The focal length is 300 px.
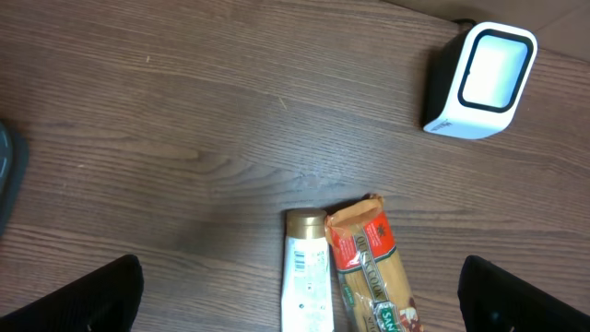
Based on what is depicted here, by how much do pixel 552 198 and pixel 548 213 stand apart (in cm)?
2.3

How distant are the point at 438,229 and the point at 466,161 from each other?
0.102 m

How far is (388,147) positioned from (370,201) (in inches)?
3.17

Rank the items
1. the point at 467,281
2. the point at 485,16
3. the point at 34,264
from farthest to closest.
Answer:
the point at 485,16 > the point at 34,264 > the point at 467,281

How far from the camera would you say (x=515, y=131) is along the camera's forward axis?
42.7 cm

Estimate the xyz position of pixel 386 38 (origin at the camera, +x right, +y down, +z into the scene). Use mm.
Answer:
(123, -176, 407)

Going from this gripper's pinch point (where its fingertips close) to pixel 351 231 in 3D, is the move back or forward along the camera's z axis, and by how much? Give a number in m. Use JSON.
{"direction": "forward", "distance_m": 0.255}

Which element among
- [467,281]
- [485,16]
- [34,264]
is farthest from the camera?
[485,16]

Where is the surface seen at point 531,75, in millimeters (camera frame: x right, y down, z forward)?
(345, -135, 434)

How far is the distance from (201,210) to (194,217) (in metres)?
0.012

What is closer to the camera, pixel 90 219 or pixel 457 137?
pixel 90 219

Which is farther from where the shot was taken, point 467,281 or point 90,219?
point 90,219

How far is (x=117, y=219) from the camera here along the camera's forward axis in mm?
352

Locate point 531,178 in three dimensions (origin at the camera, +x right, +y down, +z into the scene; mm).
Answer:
(339, 17, 427)

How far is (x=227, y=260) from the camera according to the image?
1.201 ft

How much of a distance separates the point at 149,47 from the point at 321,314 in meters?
0.382

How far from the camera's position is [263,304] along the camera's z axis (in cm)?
36.9

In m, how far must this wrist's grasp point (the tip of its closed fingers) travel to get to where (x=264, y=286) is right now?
0.300

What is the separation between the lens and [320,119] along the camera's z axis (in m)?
0.390

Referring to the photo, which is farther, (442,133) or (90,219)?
(442,133)

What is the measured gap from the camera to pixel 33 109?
346 millimetres

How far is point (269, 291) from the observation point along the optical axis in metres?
0.371

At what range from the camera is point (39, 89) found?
0.347m

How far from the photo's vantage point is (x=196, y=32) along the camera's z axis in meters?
0.374

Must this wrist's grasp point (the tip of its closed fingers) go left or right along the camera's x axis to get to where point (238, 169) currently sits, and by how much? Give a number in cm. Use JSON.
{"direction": "left", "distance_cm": 7.1}

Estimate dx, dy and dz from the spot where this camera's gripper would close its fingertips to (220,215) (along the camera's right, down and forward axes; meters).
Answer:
(-0.092, 0.026, 0.272)

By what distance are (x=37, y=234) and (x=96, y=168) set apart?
0.098m
